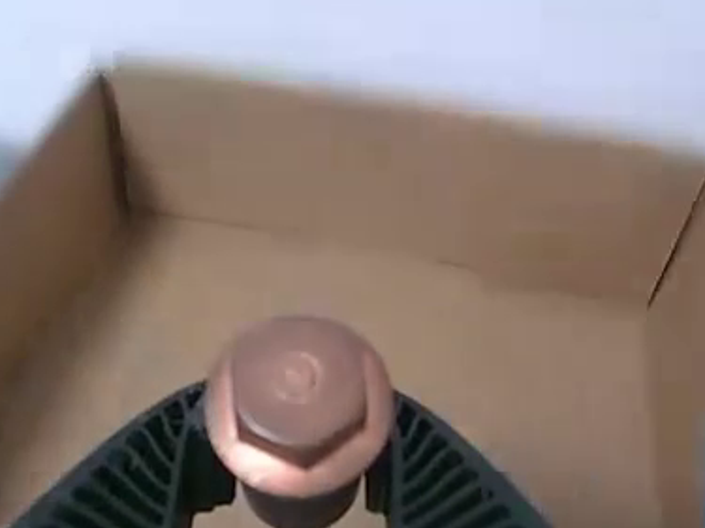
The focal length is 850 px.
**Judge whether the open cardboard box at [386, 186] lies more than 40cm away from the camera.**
nope

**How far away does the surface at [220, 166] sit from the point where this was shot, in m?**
Its depth is about 0.274m.

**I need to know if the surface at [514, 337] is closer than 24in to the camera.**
yep

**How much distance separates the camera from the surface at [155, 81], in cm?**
25.8cm.

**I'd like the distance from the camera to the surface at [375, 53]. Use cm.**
The surface at [375, 53] sits about 27.7cm away.

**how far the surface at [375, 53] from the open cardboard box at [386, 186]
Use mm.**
The distance is about 45mm.

